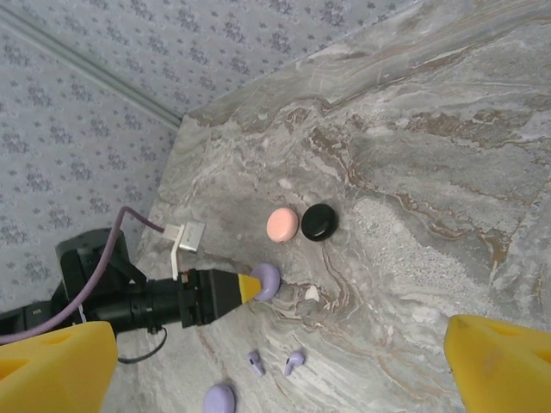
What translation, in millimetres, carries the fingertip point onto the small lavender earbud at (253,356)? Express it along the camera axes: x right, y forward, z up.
(-30, 324, -151)
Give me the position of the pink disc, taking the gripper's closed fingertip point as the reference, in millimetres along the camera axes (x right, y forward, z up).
(6, 362, 10)
